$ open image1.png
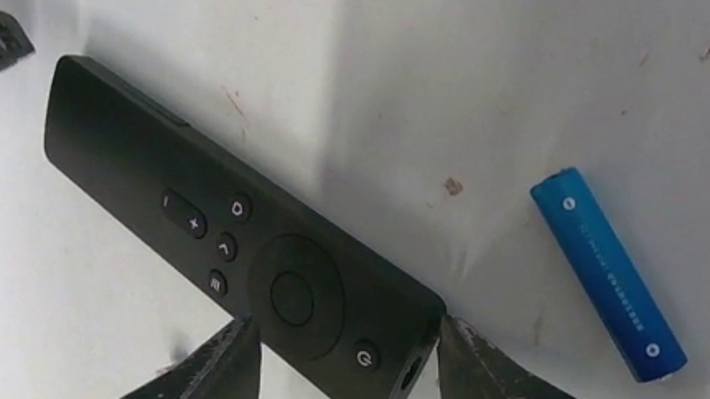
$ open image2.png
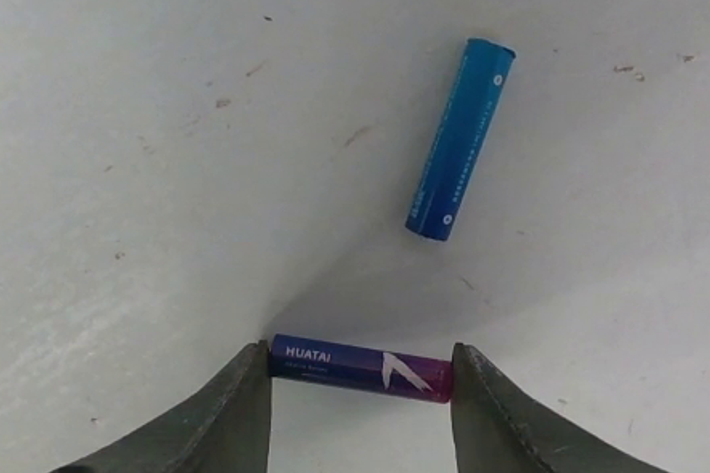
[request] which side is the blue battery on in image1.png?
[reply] Right.
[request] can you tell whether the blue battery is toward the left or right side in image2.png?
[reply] Right.
